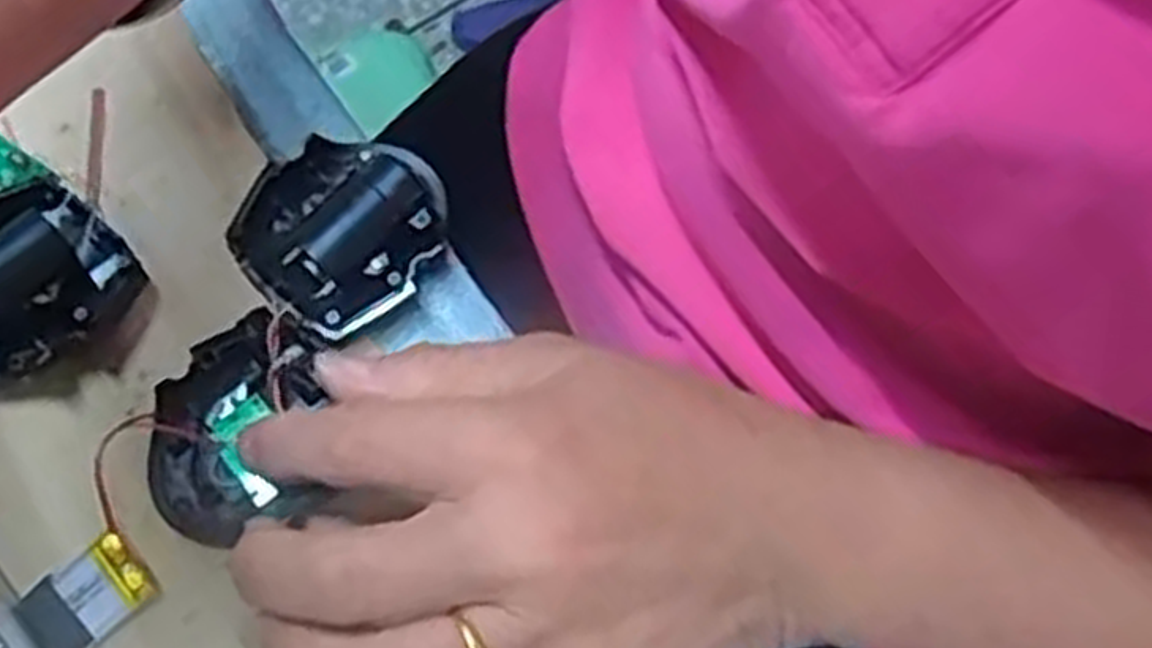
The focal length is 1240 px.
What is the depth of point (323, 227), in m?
0.341
